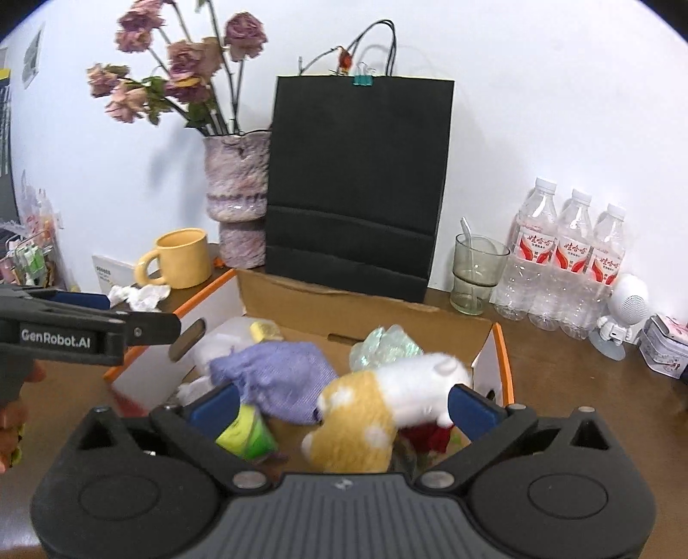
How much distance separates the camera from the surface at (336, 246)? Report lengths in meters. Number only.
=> 0.452
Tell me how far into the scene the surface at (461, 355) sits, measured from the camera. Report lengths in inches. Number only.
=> 14.2
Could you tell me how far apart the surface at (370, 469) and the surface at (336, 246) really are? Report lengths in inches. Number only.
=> 13.0
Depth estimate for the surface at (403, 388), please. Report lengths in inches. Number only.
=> 8.9
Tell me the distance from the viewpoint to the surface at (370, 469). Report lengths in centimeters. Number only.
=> 18.4
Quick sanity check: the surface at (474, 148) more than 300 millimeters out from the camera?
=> Yes
